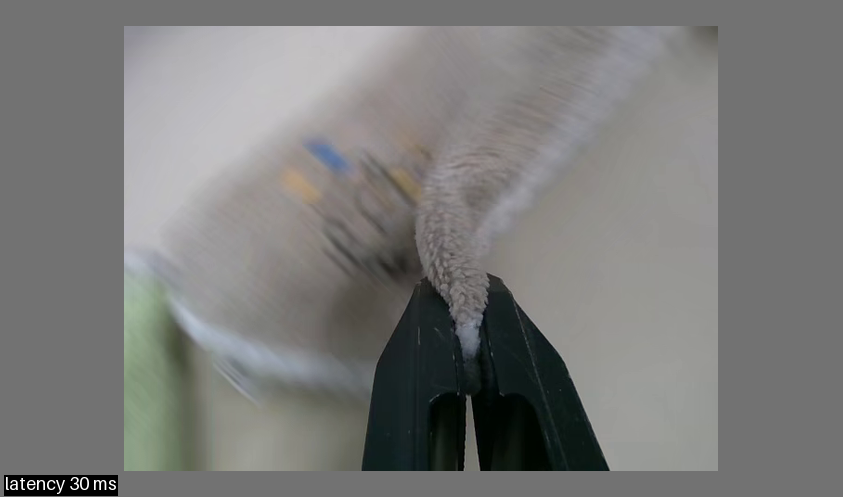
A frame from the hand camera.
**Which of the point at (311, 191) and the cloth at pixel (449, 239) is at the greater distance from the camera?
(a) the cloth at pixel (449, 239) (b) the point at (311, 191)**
b

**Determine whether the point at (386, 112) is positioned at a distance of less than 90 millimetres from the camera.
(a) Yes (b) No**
b

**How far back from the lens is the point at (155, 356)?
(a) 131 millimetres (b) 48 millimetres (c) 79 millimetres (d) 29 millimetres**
a

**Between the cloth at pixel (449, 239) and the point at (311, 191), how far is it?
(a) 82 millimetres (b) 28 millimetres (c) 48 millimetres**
a

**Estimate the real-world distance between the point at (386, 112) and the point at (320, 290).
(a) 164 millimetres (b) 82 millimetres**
b

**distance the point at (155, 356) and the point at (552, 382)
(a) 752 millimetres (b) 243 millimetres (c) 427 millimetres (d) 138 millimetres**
d

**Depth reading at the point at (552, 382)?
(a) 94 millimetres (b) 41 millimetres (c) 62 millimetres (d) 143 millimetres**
c

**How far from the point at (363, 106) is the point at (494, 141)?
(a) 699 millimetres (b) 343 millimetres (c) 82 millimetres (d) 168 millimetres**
c

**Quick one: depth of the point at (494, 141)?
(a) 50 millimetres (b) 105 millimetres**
b

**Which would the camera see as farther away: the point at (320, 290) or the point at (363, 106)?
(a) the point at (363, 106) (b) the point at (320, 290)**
a

